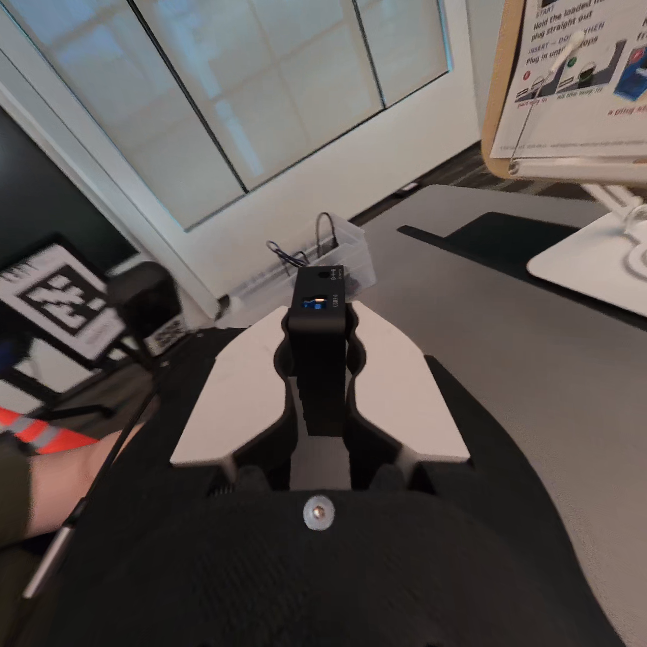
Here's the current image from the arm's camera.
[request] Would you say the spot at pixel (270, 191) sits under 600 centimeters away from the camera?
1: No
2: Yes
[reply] 2: Yes
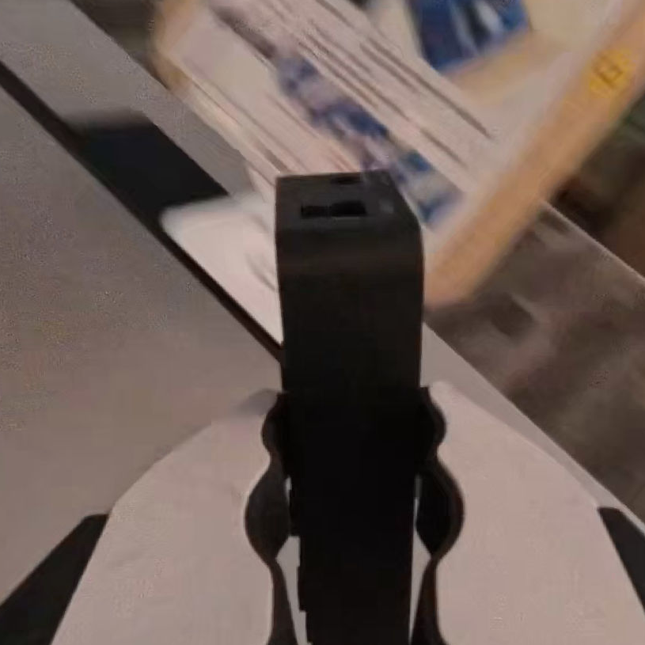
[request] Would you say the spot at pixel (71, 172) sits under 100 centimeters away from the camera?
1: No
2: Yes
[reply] 2: Yes
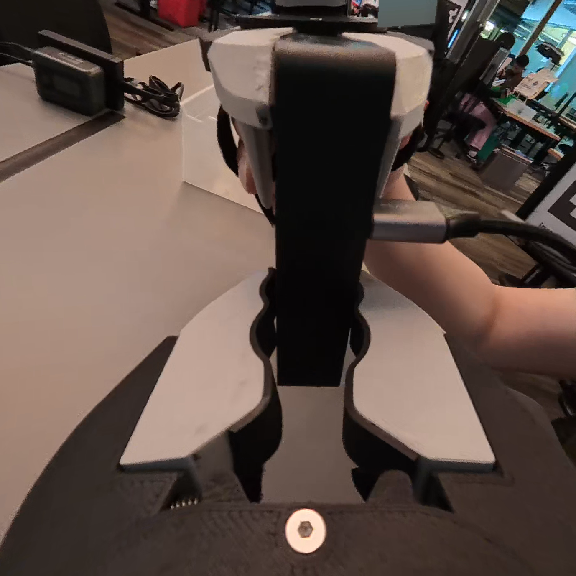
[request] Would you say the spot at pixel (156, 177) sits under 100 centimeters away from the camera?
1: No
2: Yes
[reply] 2: Yes
